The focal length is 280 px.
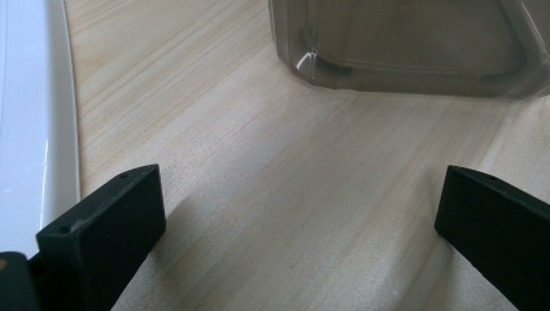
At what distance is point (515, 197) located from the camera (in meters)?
0.065

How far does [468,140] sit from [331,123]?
0.190ft

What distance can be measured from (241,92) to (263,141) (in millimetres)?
27

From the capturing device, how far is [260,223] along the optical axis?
0.101 m

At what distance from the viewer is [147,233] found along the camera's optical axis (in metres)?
0.076

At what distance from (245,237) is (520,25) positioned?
0.178 m

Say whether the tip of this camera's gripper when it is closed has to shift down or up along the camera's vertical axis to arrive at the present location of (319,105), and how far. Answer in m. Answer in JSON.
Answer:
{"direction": "up", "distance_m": 0.030}

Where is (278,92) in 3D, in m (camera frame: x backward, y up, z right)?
(-0.127, 0.028, 0.001)

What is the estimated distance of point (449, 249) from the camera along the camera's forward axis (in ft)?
0.321

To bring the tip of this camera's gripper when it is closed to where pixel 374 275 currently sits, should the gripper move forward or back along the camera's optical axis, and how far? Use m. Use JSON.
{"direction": "back", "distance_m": 0.020}

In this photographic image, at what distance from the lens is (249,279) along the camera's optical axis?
0.093 m

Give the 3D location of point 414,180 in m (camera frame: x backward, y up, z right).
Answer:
(-0.109, -0.010, 0.054)

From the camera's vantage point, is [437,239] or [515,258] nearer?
[515,258]

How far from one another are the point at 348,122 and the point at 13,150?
133mm

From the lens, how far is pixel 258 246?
0.098 metres

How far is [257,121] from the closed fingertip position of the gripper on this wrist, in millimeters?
29

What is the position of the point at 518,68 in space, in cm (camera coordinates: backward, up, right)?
(-13.4, 4.2, 11.7)

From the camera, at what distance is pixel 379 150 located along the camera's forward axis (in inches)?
4.51

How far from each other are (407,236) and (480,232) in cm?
2.9

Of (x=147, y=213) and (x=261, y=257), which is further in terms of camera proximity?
(x=261, y=257)

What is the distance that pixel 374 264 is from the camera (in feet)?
0.313

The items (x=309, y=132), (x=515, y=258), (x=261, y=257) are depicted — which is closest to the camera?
(x=515, y=258)

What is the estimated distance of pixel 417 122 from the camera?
0.121 metres

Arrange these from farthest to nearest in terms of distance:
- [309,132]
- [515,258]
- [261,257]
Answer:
[309,132]
[261,257]
[515,258]

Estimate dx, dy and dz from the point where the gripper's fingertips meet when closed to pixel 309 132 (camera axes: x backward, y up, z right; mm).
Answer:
(-4, 17, 5)

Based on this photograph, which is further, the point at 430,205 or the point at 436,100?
the point at 436,100

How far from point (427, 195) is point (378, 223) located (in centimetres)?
2.3
